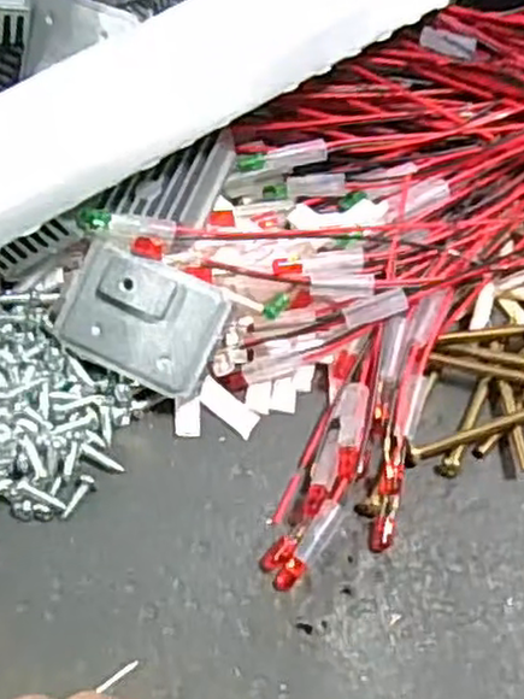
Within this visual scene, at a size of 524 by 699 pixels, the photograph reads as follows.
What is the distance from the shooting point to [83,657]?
0.216 m

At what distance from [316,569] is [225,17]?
15.9 centimetres

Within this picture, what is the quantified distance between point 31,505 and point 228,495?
0.054 meters

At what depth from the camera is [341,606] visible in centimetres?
22.0

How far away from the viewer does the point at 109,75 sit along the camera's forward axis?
0.235m

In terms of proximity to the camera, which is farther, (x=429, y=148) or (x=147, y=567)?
(x=429, y=148)

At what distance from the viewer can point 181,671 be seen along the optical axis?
0.215 meters

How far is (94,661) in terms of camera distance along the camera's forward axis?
21.6 centimetres

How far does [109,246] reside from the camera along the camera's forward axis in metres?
0.238

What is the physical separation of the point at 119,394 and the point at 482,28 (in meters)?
0.173

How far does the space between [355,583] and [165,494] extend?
0.059 metres

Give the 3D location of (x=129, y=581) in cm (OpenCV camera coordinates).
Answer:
(-3.6, 6.3, 22.5)

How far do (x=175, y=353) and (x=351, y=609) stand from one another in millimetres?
85

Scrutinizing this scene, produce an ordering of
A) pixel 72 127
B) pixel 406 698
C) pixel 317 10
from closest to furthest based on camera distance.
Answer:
pixel 406 698
pixel 72 127
pixel 317 10

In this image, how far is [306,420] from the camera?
245mm

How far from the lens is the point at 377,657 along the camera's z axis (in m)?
0.214

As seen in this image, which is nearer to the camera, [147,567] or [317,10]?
[147,567]

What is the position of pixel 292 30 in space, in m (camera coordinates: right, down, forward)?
(0.009, -0.095, 0.250)

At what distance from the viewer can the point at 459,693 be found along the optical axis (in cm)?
20.9

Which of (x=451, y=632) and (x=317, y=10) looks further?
(x=317, y=10)

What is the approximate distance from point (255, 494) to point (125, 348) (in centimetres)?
5.5

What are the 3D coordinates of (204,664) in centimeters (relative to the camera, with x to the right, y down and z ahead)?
(-1.5, 8.3, 21.6)

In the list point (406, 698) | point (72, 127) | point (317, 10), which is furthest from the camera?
point (317, 10)
